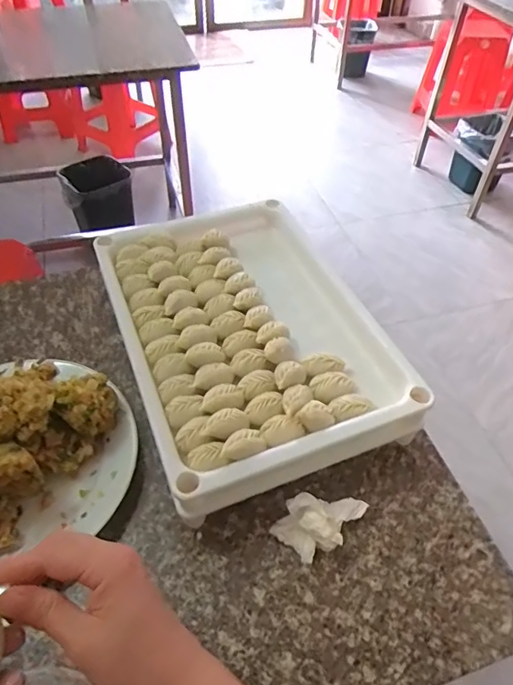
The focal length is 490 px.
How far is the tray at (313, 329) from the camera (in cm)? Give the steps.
Edges: (227, 209), (311, 473)
Real span ≈ 32.3 cm
Span in pixels = √((311 − 227)² + (473 − 209)²) = 277 px
Distance from the camera = focal length × real span / span in pixels = 490 × 32.3 / 277 = 57.1 cm
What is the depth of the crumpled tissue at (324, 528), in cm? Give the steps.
Edges: (352, 498), (304, 564)
Real span ≈ 7.6 cm
Span in pixels = √((352 − 304)² + (564 − 498)²) = 82 px
Distance from the camera = focal length × real span / span in pixels = 490 × 7.6 / 82 = 45.4 cm
